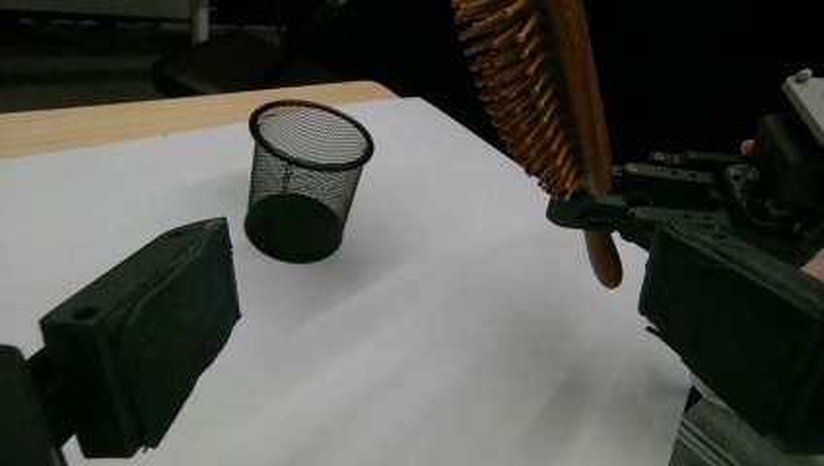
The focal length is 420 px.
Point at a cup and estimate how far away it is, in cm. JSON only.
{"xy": [313, 142], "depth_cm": 35.2}
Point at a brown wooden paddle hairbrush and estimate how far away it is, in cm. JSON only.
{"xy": [525, 35], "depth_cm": 15.8}
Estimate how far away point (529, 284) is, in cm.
41.7
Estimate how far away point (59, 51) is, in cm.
157.1
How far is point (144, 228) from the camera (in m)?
0.316
